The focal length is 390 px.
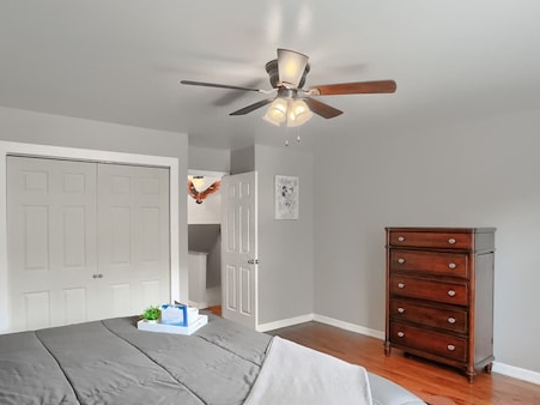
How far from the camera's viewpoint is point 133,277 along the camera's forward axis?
3945 mm

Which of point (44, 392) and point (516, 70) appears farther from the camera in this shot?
point (516, 70)

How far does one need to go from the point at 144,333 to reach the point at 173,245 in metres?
1.97

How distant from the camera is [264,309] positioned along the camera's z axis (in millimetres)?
4704

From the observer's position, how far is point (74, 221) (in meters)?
3.64

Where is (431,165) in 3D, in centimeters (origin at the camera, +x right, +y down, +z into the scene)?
(165, -37, 400)

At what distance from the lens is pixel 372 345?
4102mm

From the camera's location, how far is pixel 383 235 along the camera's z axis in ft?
14.5

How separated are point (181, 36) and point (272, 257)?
3200mm

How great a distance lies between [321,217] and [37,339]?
3.65 m

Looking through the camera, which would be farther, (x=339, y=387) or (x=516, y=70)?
(x=516, y=70)

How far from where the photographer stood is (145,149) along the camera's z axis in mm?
4007

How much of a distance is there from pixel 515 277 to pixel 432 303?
73 centimetres

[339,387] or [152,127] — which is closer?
[339,387]

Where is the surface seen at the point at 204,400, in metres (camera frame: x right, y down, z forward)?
(-0.24, 0.73, 1.40)

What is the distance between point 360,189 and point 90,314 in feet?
10.5

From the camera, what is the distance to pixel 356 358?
12.2ft

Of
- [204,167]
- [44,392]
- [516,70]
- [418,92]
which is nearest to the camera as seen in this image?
[44,392]

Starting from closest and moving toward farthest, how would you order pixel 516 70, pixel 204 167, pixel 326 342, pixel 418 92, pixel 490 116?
pixel 516 70
pixel 418 92
pixel 490 116
pixel 326 342
pixel 204 167

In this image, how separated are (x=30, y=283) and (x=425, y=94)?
11.8 feet

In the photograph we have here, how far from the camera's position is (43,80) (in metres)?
2.68

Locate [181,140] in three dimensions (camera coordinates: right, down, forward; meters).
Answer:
(-0.95, -0.66, 4.24)

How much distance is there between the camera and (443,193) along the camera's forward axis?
390 cm
